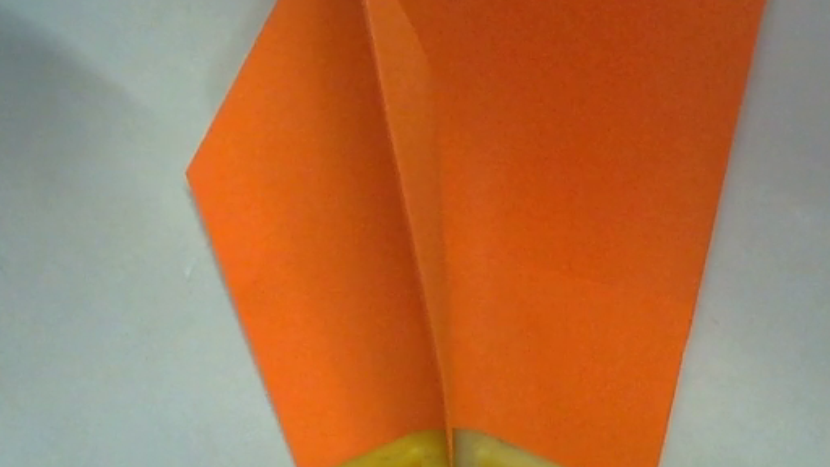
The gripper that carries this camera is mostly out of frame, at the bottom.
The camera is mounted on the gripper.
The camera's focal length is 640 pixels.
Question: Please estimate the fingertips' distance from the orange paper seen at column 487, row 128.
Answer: around 6.0 centimetres

